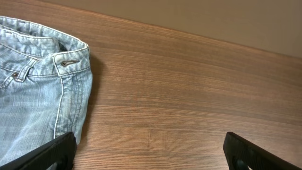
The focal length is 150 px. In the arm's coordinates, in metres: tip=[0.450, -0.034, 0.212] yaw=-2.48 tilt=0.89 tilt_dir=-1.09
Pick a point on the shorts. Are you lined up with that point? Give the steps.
Shorts: pixel (33, 89)
Spot straight below the gripper: (125, 148)
Gap right in the image ~ -0.173 m
Gap up in the image ~ 0.093 m
Image right, in the arm's axes = (cos(yaw), sin(yaw)) = (cos(-2.48), sin(-2.48)) = (-0.789, -0.614)
Image up, in the arm's axes = (-sin(yaw), cos(yaw)) = (0.614, -0.789)
Move = gap right * image right + gap up * image up = -0.173 * (-0.789, -0.614) + 0.093 * (0.614, -0.789) = (0.194, 0.033) m
Goal = tip + move = (0.450, -0.034) + (0.194, 0.033) = (0.644, -0.001) m
Length of the move = sqrt(0.194**2 + 0.033**2) = 0.197 m
Lined up (within 0.02 m)? 0.197 >= 0.02, so no
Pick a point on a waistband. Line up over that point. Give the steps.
Waistband: pixel (71, 59)
Spot straight below the gripper: (125, 148)
Gap right in the image ~ -0.110 m
Gap up in the image ~ 0.140 m
Image right, in the arm's axes = (cos(yaw), sin(yaw)) = (cos(-2.48), sin(-2.48)) = (-0.789, -0.614)
Image up, in the arm's axes = (-sin(yaw), cos(yaw)) = (0.614, -0.789)
Move = gap right * image right + gap up * image up = -0.110 * (-0.789, -0.614) + 0.140 * (0.614, -0.789) = (0.173, -0.043) m
Goal = tip + move = (0.450, -0.034) + (0.173, -0.043) = (0.623, -0.077) m
Length of the move = sqrt(0.173**2 + (-0.043)**2) = 0.178 m
Lined up before moving (within 0.02 m)? 0.178 >= 0.02, so no
